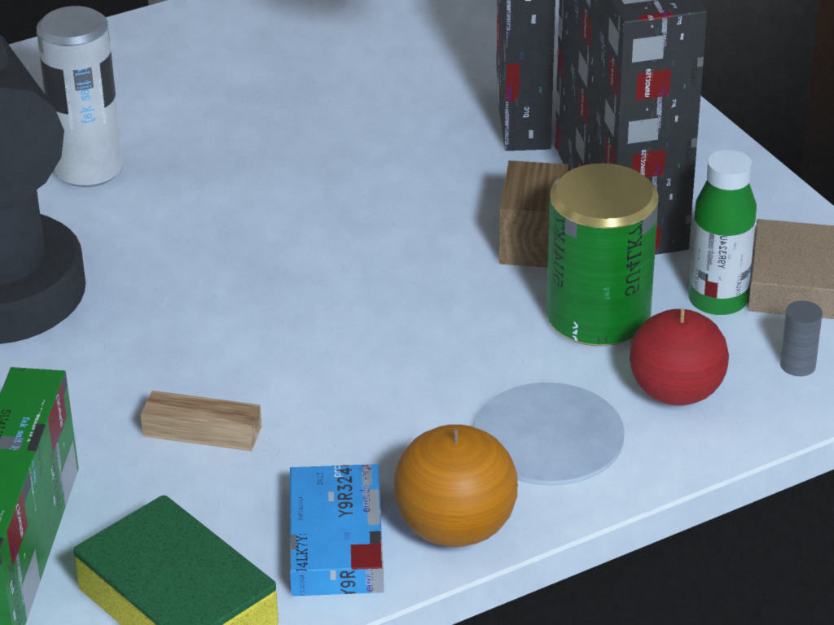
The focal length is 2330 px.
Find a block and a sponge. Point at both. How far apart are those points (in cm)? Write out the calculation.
Block: at (527, 212), depth: about 167.9 cm
Sponge: at (172, 572), depth: about 141.0 cm
Difference across the image: about 32.3 cm
Depth difference = 167.9 - 141.0 = 26.9 cm
Total distance = sqrt(difference across the image^2 + depth difference^2) = sqrt(32.3^2 + 26.9^2) = 42.0 cm
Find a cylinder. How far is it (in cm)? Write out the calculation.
Pixel: (801, 338)
Edge pixels: (796, 375), (805, 301)
Span in pixels = sqrt((805 - 796)^2 + (375 - 301)^2) = 75 px
Actual span: about 5.3 cm
Depth = focal length * actual span / span in pixels = 2330 * 5.3 / 75 = 164.7 cm
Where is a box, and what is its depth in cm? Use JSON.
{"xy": [634, 97], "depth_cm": 162.6}
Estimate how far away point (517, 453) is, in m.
1.539
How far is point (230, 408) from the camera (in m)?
1.555
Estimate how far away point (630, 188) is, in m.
1.593
